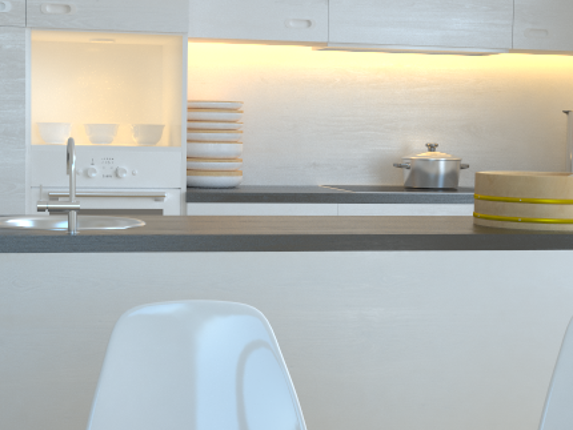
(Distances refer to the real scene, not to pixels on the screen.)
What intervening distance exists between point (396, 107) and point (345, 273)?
2.60m

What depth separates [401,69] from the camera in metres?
5.27

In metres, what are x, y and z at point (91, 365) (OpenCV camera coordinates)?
(-0.44, 0.34, 2.64)

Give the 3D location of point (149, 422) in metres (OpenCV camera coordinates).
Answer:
(-0.23, 0.34, 1.94)

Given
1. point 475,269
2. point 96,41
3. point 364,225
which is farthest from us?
point 96,41

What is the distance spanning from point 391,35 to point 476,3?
40 cm

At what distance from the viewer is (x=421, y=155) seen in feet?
16.7

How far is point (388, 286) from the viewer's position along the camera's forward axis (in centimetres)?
280

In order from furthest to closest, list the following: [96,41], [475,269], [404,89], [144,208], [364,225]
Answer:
[404,89]
[96,41]
[144,208]
[364,225]
[475,269]

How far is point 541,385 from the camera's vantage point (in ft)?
9.56

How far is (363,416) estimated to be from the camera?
2807 millimetres

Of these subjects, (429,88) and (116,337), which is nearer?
(116,337)

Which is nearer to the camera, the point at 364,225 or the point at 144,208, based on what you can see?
the point at 364,225

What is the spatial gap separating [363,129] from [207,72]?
74cm

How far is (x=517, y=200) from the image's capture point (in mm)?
3017

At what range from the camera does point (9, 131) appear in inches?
170

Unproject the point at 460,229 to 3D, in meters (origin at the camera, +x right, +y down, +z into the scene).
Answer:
(0.44, 0.04, 2.96)

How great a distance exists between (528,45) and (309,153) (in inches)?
40.8

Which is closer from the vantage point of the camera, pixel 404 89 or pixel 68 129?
pixel 68 129

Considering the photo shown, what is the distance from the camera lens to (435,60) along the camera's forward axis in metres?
5.30

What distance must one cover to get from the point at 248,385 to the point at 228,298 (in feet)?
2.40

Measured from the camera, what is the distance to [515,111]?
541 cm

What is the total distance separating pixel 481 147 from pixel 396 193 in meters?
0.86
